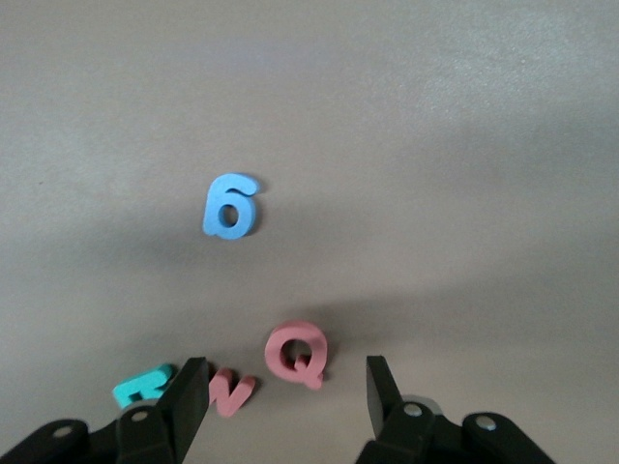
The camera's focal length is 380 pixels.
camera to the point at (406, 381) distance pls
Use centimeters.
About 20.3 cm from the camera.
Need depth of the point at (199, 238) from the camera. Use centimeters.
Roughly 19.5 cm from the viewpoint.
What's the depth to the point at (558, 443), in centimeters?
Around 20.5 cm.
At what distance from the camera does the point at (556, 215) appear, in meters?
Close to 0.181 m.
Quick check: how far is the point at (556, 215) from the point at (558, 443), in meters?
It comes to 0.129 m.
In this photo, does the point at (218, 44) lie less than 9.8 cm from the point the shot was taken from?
No
